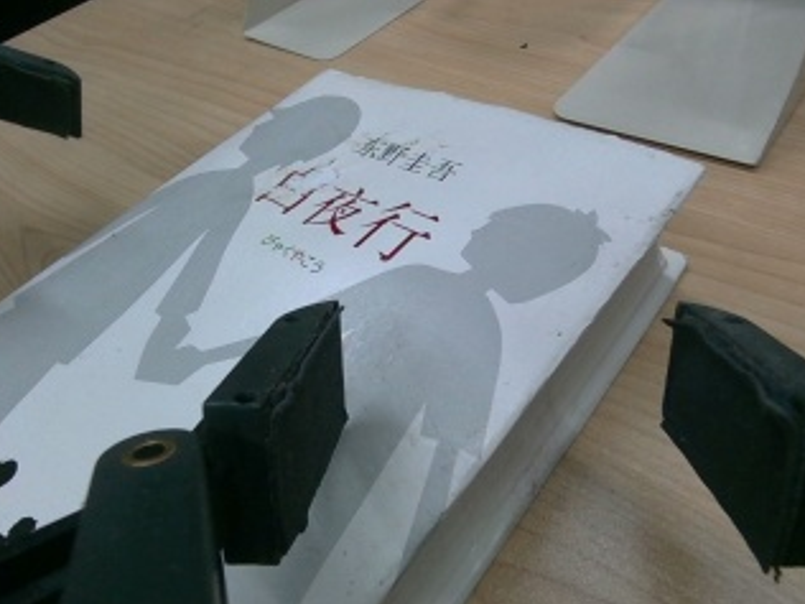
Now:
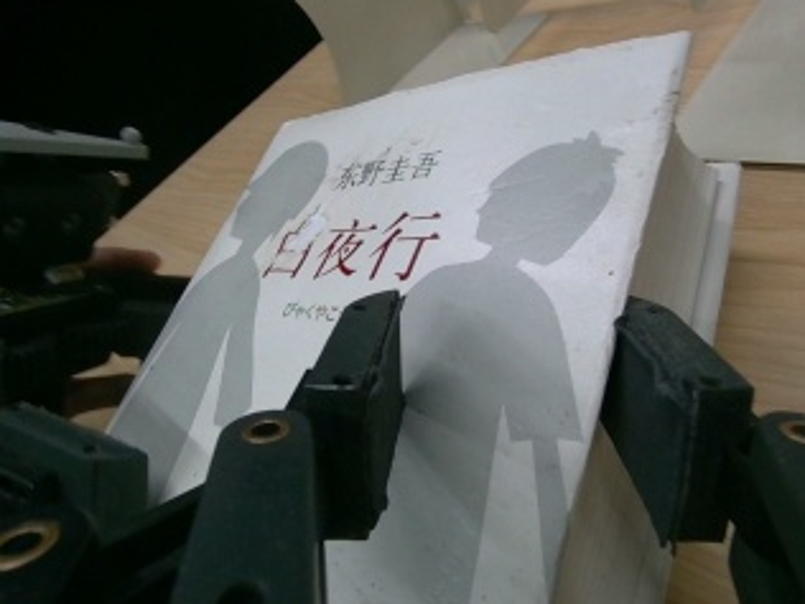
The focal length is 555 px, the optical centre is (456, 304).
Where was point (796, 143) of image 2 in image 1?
[664, 126]
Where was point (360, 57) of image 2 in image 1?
out of view
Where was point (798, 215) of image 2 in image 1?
hidden
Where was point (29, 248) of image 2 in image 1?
out of view
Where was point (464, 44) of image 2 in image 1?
out of view
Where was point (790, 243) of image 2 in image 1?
hidden
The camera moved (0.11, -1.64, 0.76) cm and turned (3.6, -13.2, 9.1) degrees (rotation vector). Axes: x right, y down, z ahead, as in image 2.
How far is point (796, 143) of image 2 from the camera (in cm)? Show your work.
In image 1: (664, 126)
Lens distortion: small
With the camera's turn undone = (664, 126) rotated by (-3.6, 13.2, -9.1) degrees = (787, 101)
Parallax in y = 101 - 143 = -42 px
Pixels from centre = 101 - 304 = -203 px
Depth = (focal length × move down - pixels from centre × move ahead) / parallax = (555 × (-1.64) - (-203) × 0.76) / (-42) = (-910.2 - (-154.28)) / (-42) = -755.92 / (-42) = 18.0 cm
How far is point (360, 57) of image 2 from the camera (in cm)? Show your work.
In image 1: out of view, so can't triangulate
Depth ≈ 35.5 cm
